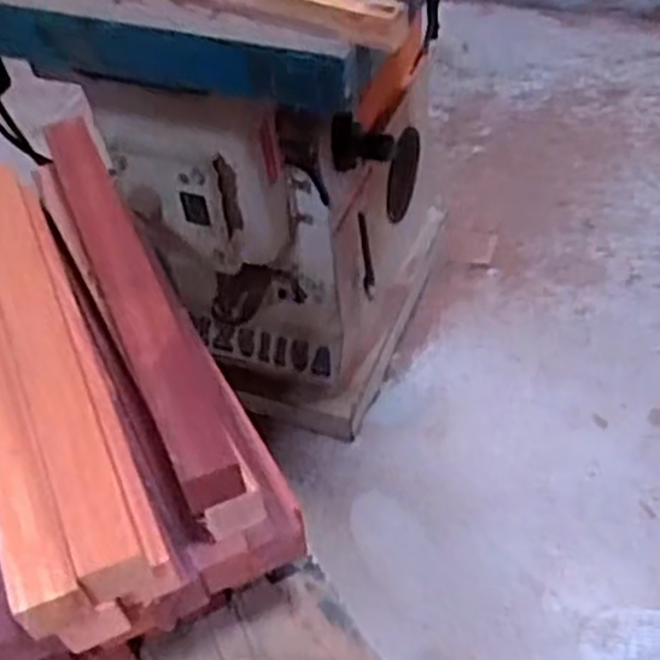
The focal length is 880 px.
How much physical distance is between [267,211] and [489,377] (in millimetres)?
547

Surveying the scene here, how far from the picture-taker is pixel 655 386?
150.5 centimetres

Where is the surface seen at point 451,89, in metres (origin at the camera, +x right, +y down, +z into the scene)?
(0.296, -0.571, 2.165)

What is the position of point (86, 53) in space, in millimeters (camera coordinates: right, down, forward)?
(-232, -262, 888)

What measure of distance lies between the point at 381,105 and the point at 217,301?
416 mm

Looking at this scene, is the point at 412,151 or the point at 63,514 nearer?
the point at 63,514

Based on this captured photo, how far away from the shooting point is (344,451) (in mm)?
1425

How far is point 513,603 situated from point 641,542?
0.769 ft

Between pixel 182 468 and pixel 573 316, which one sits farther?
pixel 573 316

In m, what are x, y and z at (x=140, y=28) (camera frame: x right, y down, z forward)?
(-0.170, -0.270, 0.838)

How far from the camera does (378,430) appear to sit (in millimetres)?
1462

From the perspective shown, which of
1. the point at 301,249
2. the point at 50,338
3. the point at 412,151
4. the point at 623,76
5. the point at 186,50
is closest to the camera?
the point at 50,338

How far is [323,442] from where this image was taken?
4.698 ft

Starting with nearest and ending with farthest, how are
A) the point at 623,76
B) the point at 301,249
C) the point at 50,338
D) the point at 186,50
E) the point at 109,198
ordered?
the point at 50,338, the point at 109,198, the point at 186,50, the point at 301,249, the point at 623,76

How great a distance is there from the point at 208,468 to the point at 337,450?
39.60 inches

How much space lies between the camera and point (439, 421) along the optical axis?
148.1cm

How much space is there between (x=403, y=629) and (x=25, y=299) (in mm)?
861

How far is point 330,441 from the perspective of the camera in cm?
143.3

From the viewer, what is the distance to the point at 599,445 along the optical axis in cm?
144.1

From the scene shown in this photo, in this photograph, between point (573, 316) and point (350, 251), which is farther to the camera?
point (573, 316)

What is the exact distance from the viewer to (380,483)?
1.393m

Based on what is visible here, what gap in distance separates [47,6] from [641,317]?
116.5 centimetres

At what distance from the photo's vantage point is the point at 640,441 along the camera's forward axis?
1439 mm
